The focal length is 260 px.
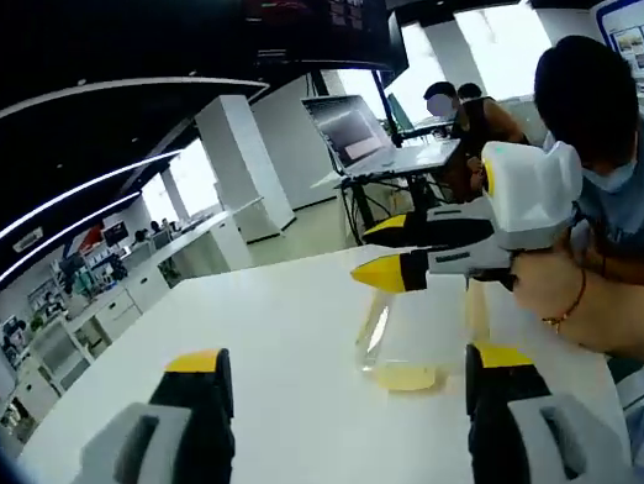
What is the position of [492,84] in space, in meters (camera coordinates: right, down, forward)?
(2.752, -2.570, 2.988)

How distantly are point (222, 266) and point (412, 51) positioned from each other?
4443 mm

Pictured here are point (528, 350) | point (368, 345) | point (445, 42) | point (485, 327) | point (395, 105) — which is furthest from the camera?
point (445, 42)

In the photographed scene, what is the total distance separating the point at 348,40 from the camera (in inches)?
23.95

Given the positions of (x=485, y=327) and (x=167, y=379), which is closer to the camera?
(x=167, y=379)

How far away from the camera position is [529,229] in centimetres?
12.9

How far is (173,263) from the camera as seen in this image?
11.012ft

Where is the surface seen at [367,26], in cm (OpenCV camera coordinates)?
(13.1, -71.3, 63.5)

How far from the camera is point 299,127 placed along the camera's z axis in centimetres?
450.0

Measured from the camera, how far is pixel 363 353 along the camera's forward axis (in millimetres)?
305

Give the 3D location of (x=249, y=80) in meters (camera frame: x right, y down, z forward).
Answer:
(-1.263, -2.630, 3.603)

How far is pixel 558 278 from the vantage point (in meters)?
0.133

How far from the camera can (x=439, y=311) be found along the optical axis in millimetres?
309

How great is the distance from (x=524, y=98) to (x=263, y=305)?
475.6cm

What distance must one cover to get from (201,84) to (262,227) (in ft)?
8.313

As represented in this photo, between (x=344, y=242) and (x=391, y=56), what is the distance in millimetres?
2078

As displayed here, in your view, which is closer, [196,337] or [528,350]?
[528,350]

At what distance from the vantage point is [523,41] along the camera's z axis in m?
2.273

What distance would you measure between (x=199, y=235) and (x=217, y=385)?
2976 millimetres

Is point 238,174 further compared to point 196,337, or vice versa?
point 238,174

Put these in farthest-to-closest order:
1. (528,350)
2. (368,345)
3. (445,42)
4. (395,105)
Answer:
(445,42) → (395,105) → (368,345) → (528,350)

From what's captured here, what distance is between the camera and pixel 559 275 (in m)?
0.132

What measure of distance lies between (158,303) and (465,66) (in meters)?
4.868
